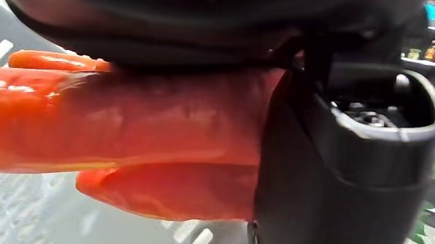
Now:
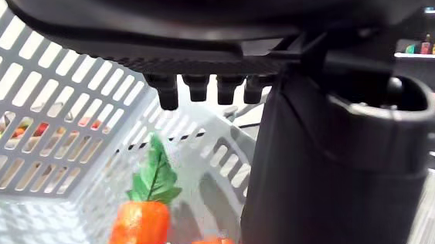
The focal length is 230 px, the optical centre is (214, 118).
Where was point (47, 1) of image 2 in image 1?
on the gripper
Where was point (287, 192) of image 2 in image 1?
on the gripper
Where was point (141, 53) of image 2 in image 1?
on the gripper
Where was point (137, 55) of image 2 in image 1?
on the gripper
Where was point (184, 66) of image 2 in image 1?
on the gripper
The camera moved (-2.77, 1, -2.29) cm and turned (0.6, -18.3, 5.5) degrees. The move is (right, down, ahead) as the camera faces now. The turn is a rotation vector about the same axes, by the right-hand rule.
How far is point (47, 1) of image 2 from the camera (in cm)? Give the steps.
Same point in image 1: it moves with the camera, so can't triangulate
Depth by eye ~ 4.8 cm
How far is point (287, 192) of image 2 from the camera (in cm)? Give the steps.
Same point in image 1: it moves with the camera, so can't triangulate
Depth by eye ~ 5.6 cm
